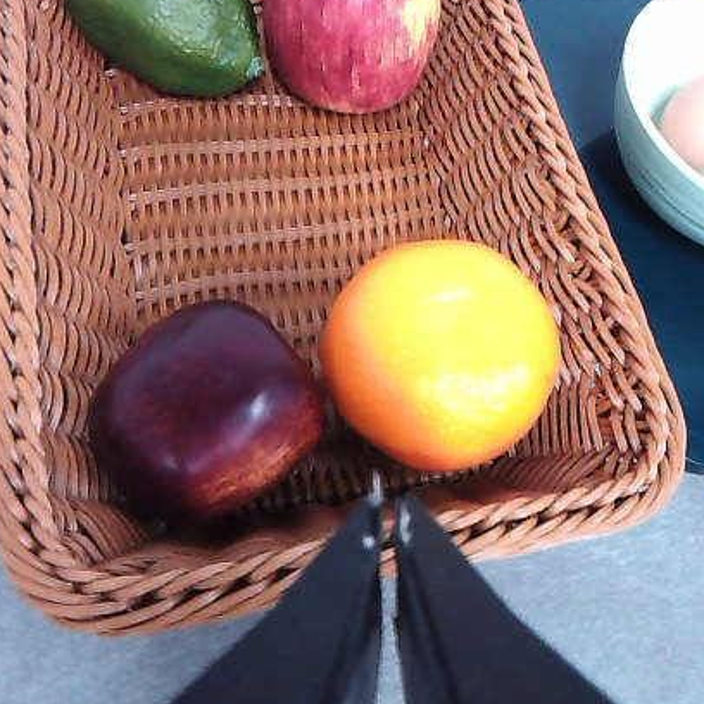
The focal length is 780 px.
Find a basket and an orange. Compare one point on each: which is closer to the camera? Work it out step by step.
Basket: pixel (142, 202), depth ≈ 30.9 cm
Orange: pixel (440, 333), depth ≈ 23.4 cm
Compare the depths: 23.4 < 30.9
Closer: orange
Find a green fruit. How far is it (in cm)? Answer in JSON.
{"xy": [154, 0], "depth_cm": 29.3}
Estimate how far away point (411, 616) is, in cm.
9.6
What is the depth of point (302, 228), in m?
0.317
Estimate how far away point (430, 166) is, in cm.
34.0
